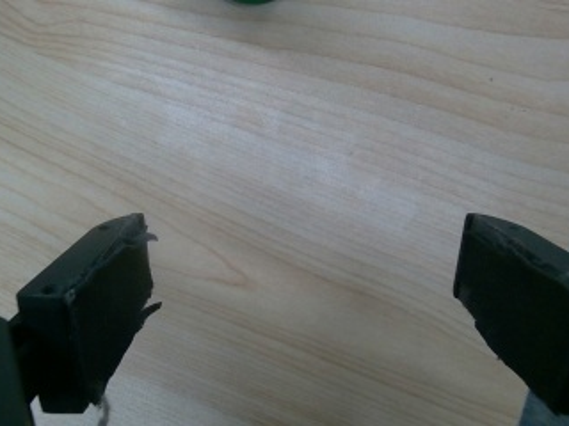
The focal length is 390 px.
Determine the distance from the spot at pixel column 25, row 27 to the spot at pixel column 543, row 146.
[A] 99 millimeters
[B] 737 millimeters
[C] 193 millimeters
[D] 377 millimeters
C
Determine the distance from the spot at pixel column 2, row 205 to the spot at pixel column 472, row 201.
[A] 89 millimeters
[B] 164 millimeters
B
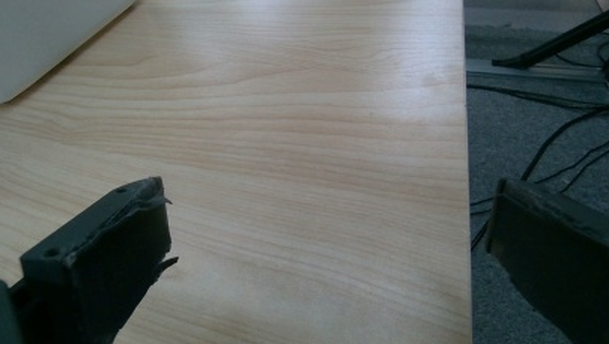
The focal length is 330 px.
Determine the distance from the spot at pixel column 412, row 51 to the spot at pixel column 217, row 74.
[A] 538 millimeters
[B] 255 millimeters
[C] 121 millimeters
[D] 57 millimeters
C
Determine the distance from the spot at pixel column 393, row 271 to the spot at pixel column 51, row 5.
[A] 851 millimeters
[B] 258 millimeters
[C] 468 millimeters
[D] 142 millimeters
B
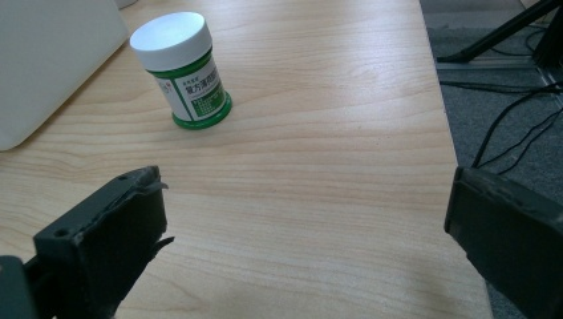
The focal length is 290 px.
Determine the distance from the spot at pixel column 320, row 40 to the spot at pixel column 251, row 261.
[A] 119 millimeters
[B] 176 millimeters
B
Determine the distance from the spot at pixel column 227, row 109 to the spot at pixel column 533, row 48.
[A] 828 millimeters
[B] 1621 millimeters
B
